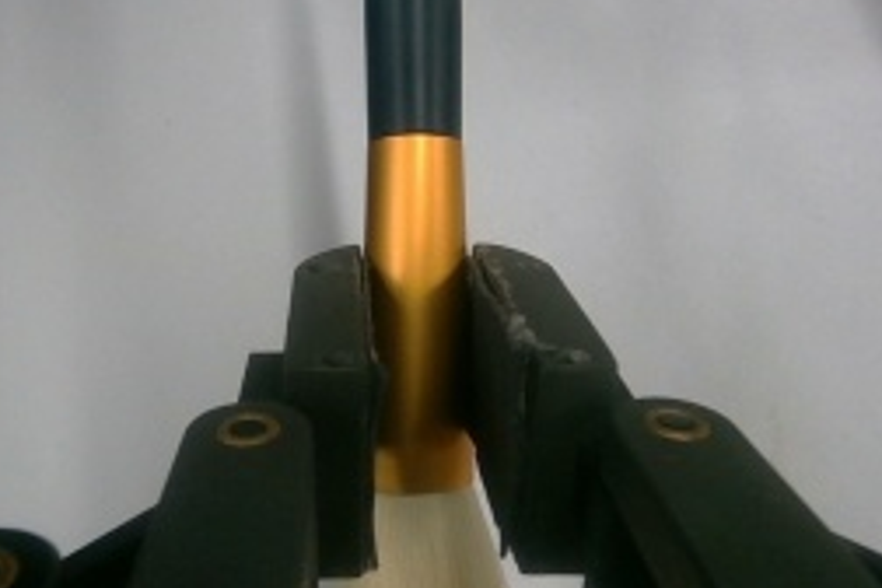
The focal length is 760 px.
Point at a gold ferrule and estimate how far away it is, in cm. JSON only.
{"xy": [418, 204], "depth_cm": 8.7}
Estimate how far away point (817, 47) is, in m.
0.205
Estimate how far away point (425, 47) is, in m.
0.089
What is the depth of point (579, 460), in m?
0.074
